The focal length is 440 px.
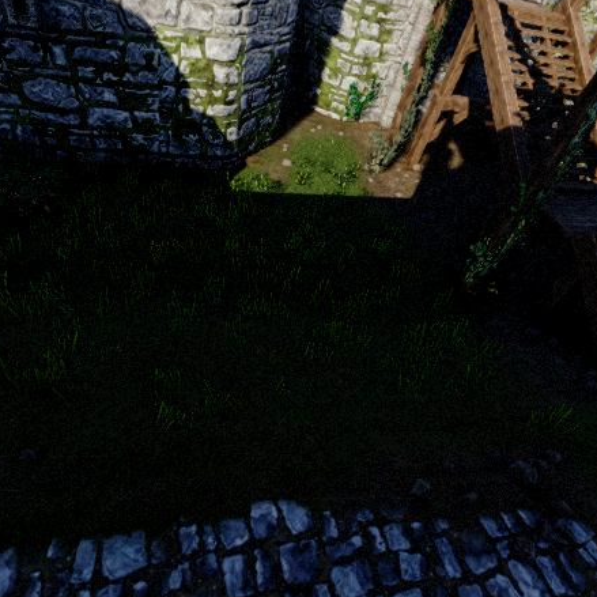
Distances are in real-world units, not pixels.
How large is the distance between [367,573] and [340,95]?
16.9 m

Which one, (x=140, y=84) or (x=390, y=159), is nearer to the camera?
(x=140, y=84)

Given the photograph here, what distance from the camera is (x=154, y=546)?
4092mm

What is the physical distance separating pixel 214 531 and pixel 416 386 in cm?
450

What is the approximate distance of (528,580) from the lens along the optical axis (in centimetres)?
425

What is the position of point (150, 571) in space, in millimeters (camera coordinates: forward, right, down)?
(3934, -1383, 2547)

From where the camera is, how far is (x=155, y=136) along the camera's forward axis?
12458mm

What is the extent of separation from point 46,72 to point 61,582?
11.3 metres

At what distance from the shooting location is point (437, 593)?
4041 millimetres

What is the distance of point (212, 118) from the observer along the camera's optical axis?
12.5 metres

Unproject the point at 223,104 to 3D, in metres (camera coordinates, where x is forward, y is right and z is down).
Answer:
(12.24, -2.09, -5.38)

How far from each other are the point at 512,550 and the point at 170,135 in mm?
12337

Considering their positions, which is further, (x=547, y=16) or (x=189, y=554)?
(x=547, y=16)

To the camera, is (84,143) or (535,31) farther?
(535,31)

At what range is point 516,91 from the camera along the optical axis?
480 inches

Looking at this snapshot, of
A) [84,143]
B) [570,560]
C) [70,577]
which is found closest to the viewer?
[70,577]

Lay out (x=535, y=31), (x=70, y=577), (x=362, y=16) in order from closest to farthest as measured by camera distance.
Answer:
(x=70, y=577), (x=535, y=31), (x=362, y=16)

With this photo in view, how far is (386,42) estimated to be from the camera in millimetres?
16061

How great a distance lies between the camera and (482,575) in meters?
4.22

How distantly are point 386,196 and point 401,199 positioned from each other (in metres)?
0.52

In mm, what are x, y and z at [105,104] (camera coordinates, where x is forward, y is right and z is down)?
(11520, -5079, -5084)

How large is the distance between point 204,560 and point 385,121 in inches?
682

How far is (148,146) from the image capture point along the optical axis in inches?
496
